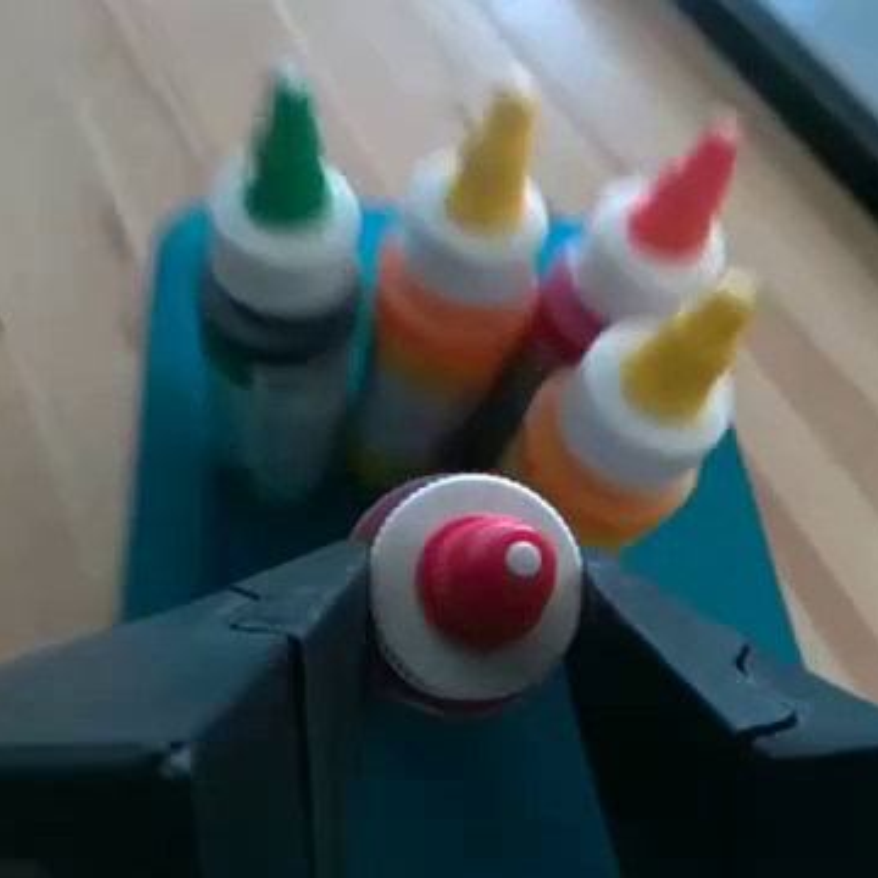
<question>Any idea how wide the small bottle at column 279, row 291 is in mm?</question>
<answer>29 millimeters</answer>
